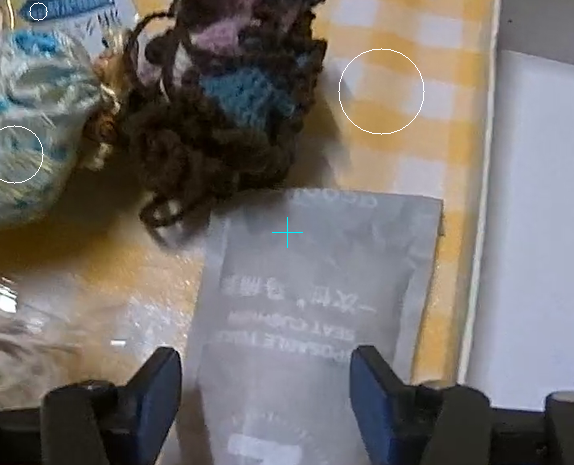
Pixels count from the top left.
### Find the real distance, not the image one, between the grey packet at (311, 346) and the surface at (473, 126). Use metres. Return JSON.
{"answer_m": 0.111}

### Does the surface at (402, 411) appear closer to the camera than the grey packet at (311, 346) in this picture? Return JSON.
{"answer": true}

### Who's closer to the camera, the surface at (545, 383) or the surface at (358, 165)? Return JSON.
{"answer": "surface at (545, 383)"}

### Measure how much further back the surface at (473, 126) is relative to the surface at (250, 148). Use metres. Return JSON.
{"answer_m": 0.042}

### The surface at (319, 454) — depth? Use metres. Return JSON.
{"answer_m": 0.154}

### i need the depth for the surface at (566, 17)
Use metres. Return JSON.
{"answer_m": 0.212}

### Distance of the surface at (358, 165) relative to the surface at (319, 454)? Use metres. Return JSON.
{"answer_m": 0.109}

